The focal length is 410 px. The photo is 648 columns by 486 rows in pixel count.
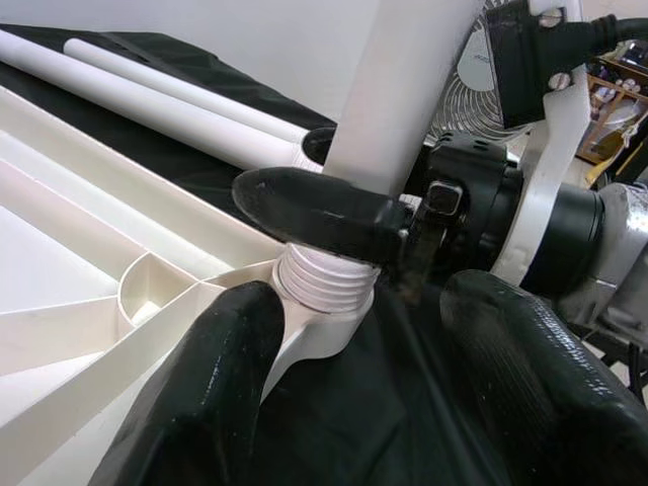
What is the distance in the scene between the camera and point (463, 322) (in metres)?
0.09

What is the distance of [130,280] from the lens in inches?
7.61

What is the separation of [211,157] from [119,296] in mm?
214

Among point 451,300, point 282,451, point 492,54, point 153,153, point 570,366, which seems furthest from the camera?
point 153,153

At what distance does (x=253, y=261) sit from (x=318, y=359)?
0.221ft

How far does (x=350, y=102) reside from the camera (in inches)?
6.33

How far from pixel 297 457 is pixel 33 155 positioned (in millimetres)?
249

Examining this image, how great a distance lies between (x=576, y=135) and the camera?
0.13 meters

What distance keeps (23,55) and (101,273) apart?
27.1cm

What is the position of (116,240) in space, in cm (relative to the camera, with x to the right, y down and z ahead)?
(-10.6, -0.2, 20.6)

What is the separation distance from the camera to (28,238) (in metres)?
0.22

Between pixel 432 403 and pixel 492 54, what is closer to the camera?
pixel 492 54

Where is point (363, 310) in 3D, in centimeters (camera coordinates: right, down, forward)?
(1.9, 3.5, 22.1)

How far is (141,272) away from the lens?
0.20 m

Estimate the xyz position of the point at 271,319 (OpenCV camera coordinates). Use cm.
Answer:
(-1.3, 1.7, 9.2)

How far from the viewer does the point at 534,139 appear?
0.14m

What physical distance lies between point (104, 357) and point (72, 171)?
175mm

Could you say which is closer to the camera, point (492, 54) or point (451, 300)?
point (451, 300)

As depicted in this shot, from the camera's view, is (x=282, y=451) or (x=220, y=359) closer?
(x=220, y=359)

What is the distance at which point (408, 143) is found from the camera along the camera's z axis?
0.16m

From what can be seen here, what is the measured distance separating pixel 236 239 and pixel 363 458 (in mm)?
134

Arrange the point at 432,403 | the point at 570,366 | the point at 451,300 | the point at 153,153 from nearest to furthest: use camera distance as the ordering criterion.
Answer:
1. the point at 570,366
2. the point at 451,300
3. the point at 432,403
4. the point at 153,153

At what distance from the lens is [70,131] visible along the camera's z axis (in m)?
0.26
